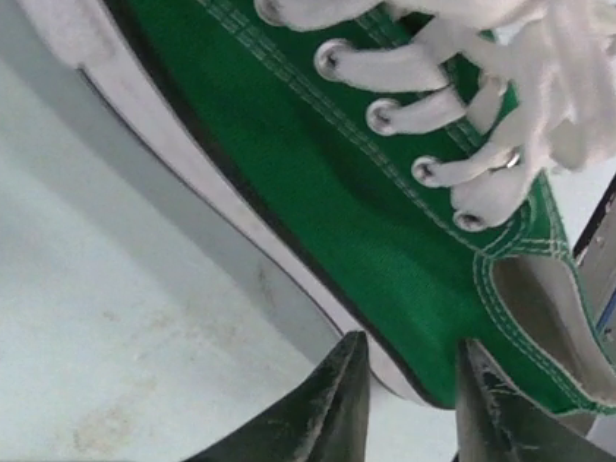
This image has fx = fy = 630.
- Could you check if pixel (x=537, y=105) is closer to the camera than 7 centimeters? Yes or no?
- no
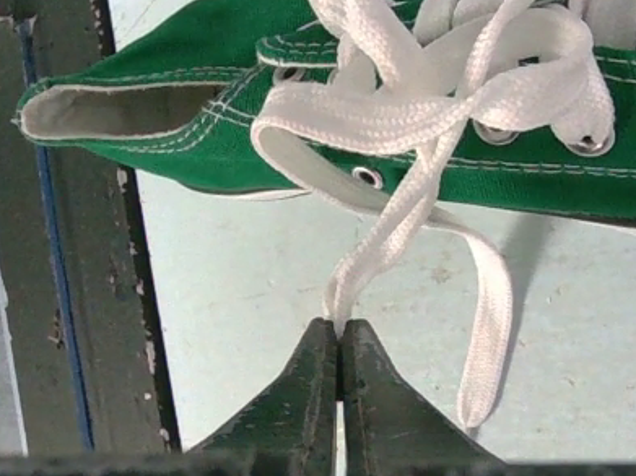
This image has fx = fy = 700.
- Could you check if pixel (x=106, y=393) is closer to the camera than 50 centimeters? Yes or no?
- yes
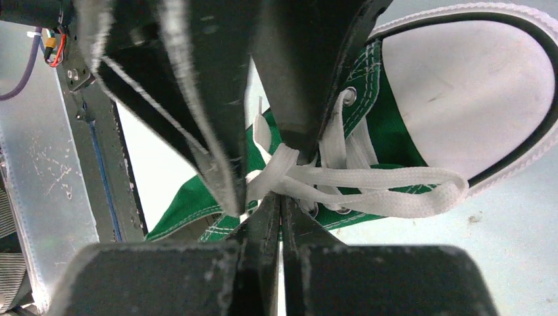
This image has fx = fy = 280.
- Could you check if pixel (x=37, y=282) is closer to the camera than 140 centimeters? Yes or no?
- yes
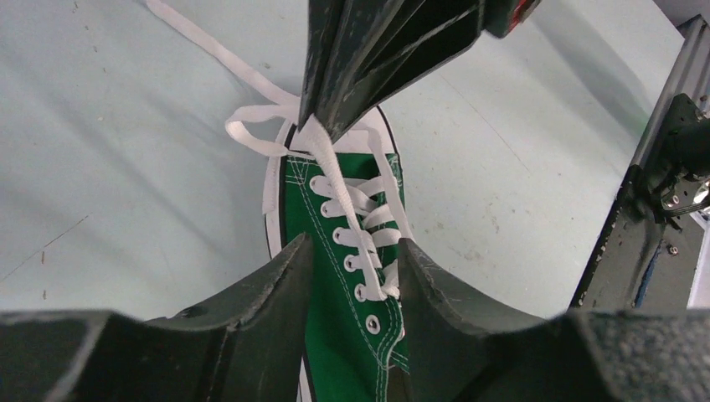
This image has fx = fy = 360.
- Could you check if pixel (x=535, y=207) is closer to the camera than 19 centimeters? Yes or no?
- no
